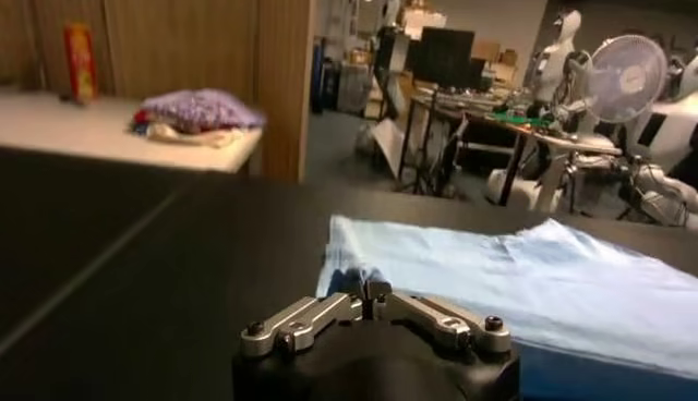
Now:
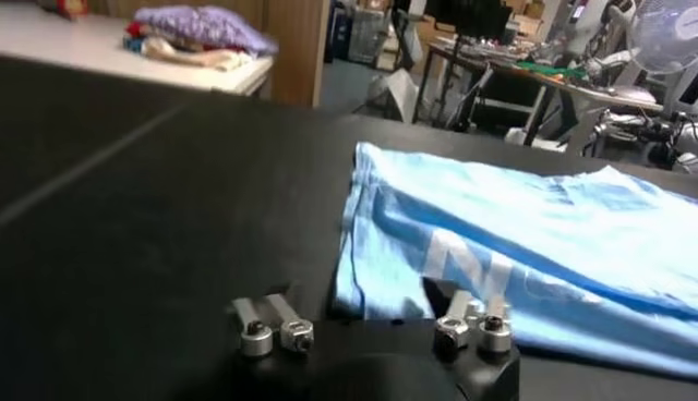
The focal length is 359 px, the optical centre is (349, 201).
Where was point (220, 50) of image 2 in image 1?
[215, 131]
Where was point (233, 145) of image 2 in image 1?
[227, 225]
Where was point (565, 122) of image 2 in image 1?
[542, 163]
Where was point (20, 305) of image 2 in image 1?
[70, 376]
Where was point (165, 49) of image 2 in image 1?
[167, 133]
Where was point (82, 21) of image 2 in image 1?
[93, 106]
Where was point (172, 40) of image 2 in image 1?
[174, 125]
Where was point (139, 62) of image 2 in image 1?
[144, 146]
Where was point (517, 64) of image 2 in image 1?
[490, 114]
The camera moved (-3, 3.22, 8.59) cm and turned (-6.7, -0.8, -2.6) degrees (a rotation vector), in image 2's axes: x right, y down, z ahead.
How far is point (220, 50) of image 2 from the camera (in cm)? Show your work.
Match in image 1: (215, 131)
Lens distortion: small
Corrected for the turn = (215, 131) rotated by (6.7, 0.8, 2.6) degrees = (221, 81)
Disparity in y = 81 − 50 = 31 px
Pixels from centre = 81 − 201 = -120 px
Depth = (focal length × move down − pixels from centre × move ahead) / disparity = (359 × 3.22 − (-120) × 8.59) / 31 = (1155.98 − (-1030.8)) / 31 = 2186.78 / 31 = 70.5 cm
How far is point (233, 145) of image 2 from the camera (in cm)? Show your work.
Match in image 1: (227, 225)
Lens distortion: small
Corrected for the turn = (227, 225) rotated by (6.7, 0.8, 2.6) degrees = (233, 178)
Disparity in y = 178 − 145 = 33 px
Pixels from centre = 178 − 201 = -23 px
Depth = (focal length × move down − pixels from centre × move ahead) / disparity = (359 × 3.22 − (-23) × 8.59) / 33 = (1155.98 − (-197.57)) / 33 = 1353.55 / 33 = 41.0 cm
